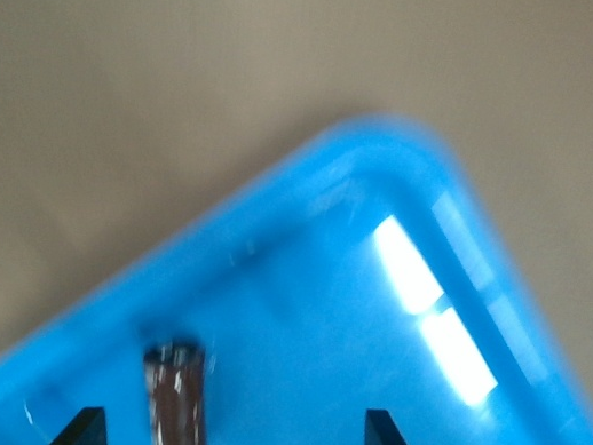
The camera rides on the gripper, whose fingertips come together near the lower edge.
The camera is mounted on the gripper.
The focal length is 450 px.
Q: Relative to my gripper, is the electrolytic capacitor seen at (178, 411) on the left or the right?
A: left
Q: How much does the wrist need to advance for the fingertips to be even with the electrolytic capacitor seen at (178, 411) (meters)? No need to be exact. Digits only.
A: 0.04
